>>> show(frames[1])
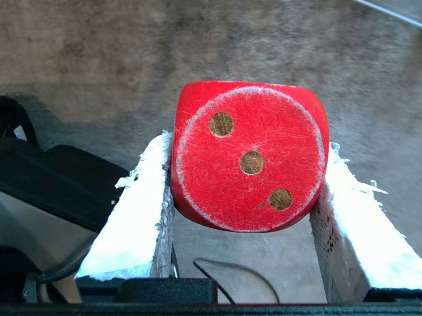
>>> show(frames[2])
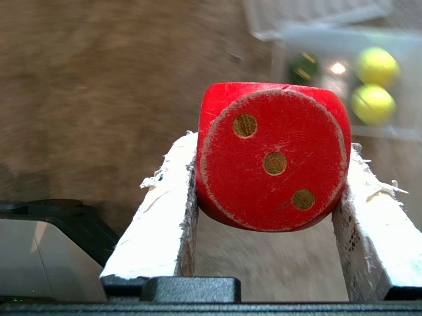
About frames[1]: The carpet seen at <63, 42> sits 432 millimeters from the camera.
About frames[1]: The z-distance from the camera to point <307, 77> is 463 millimeters.
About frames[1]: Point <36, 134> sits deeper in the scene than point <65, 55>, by 68 millimeters.
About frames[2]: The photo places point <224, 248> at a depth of 568 millimeters.
